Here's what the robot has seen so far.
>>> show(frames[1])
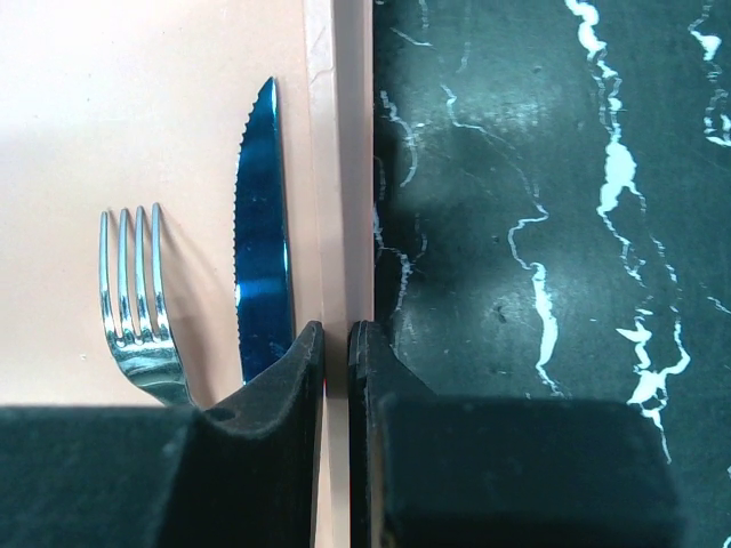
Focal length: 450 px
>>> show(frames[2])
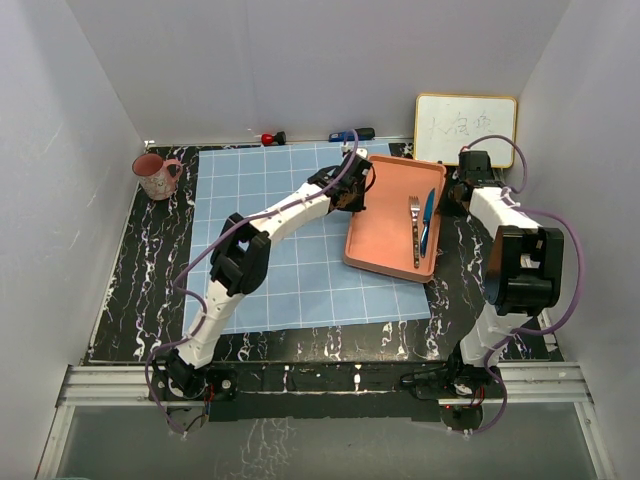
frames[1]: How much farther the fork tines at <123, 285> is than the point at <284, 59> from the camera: 2.9 cm.
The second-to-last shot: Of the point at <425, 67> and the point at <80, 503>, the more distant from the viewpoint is the point at <425, 67>.
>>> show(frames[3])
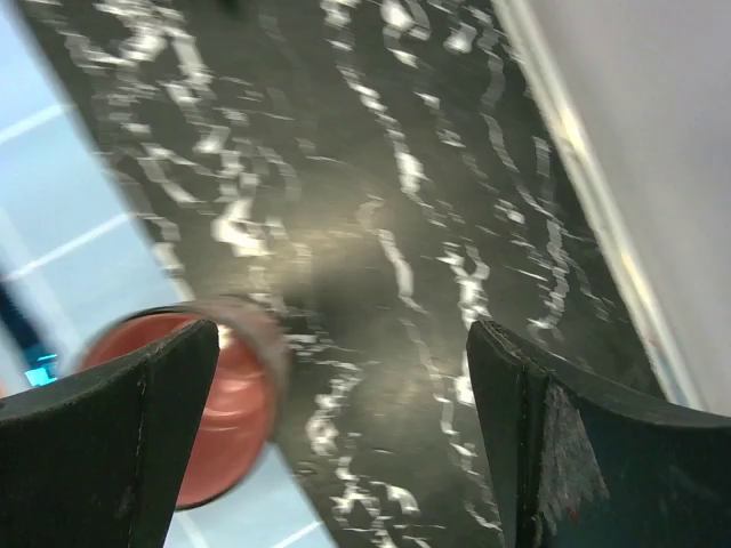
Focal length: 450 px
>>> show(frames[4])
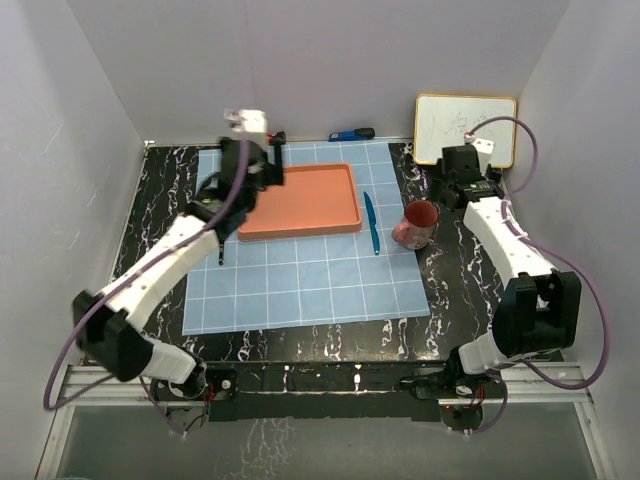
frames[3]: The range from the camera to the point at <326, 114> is 31.0 cm.
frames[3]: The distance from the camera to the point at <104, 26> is 29.3 cm.
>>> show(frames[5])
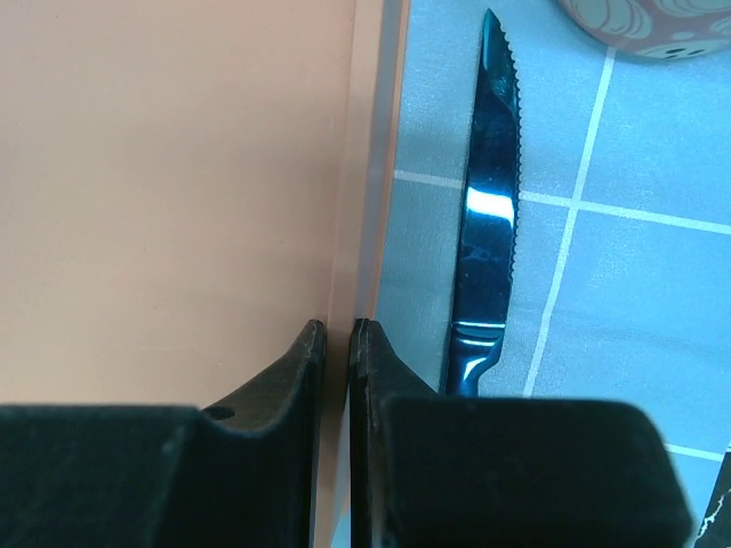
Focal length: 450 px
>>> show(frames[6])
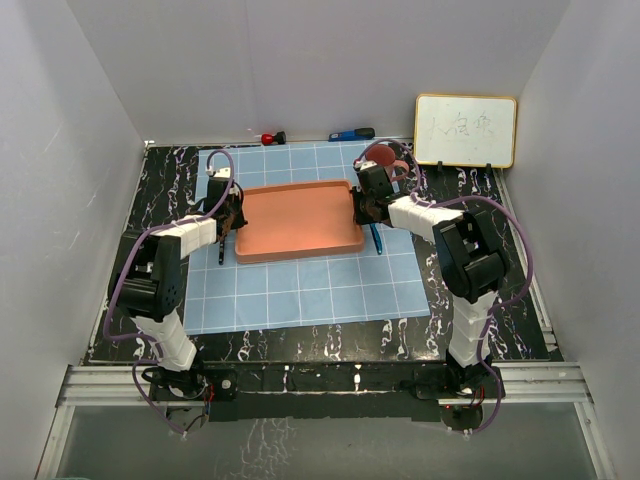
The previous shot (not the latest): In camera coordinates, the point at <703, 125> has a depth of 14.4 cm.
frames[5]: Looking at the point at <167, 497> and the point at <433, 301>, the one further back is the point at <433, 301>.
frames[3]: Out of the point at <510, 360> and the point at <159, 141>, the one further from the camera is the point at <159, 141>.
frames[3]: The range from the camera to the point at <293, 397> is 30.8 cm.
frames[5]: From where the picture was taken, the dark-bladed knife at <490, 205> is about 15.4 cm away.
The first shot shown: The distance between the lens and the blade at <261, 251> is 16.7 cm.
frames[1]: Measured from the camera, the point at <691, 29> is 16.2 cm away.
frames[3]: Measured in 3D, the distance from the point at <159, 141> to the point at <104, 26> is 8.4 cm.
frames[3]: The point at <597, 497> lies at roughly 7.2 cm from the camera.
